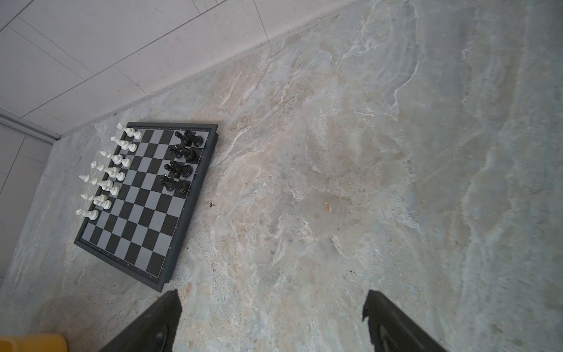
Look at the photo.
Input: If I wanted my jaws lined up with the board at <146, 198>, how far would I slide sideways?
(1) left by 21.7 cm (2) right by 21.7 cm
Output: (1) left by 21.7 cm
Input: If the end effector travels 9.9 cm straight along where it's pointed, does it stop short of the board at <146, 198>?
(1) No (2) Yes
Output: (2) Yes
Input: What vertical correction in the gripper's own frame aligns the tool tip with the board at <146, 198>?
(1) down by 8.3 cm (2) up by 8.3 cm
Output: (1) down by 8.3 cm
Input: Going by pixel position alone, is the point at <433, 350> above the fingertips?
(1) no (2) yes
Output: (1) no
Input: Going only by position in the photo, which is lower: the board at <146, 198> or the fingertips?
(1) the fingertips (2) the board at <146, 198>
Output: (1) the fingertips
